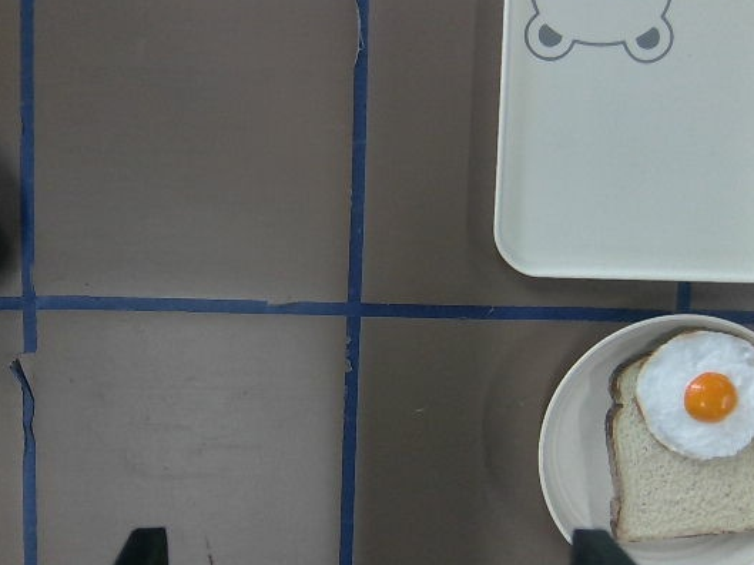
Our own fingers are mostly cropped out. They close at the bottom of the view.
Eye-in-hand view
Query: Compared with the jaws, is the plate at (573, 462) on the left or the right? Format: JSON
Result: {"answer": "right"}
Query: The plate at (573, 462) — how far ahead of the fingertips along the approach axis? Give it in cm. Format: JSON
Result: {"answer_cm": 31.8}
